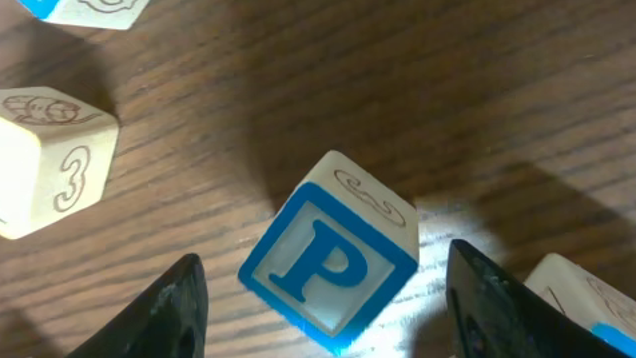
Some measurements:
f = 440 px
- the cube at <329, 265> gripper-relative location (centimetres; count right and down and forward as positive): [0.3, -0.8, -0.2]
